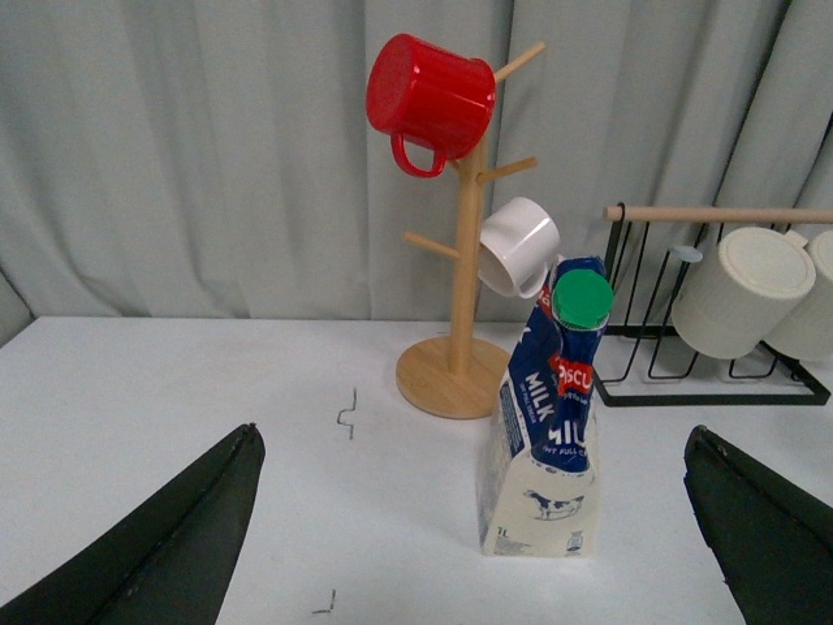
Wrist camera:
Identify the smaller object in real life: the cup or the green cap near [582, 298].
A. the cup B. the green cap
B.
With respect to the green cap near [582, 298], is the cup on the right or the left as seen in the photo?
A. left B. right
A.
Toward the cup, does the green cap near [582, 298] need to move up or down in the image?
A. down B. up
B.
